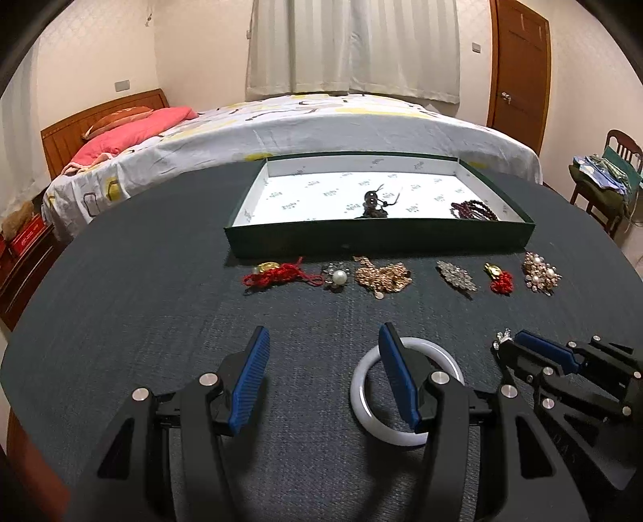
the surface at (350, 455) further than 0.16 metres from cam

no

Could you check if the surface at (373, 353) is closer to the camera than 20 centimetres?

yes

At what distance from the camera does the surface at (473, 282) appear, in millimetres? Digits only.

191

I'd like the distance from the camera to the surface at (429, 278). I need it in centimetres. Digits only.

19.7

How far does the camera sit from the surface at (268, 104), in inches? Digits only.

43.8

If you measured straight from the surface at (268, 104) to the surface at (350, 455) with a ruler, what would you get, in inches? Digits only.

57.7

